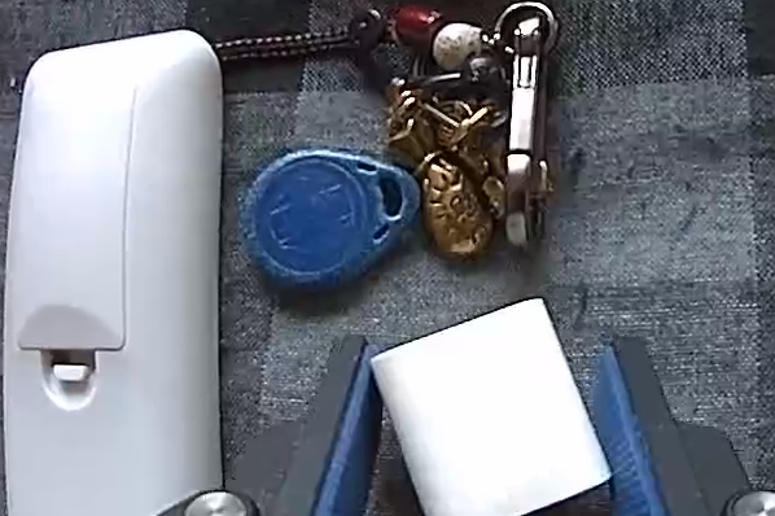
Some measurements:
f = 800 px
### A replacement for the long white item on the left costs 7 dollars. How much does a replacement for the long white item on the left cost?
A replacement costs 7 dollars.

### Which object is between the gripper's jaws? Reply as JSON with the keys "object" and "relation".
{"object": "white block", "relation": "between the gripper's jaws"}

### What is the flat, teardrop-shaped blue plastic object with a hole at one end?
A key fob

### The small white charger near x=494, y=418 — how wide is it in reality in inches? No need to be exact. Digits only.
1

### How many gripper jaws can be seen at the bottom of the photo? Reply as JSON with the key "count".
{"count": 2}

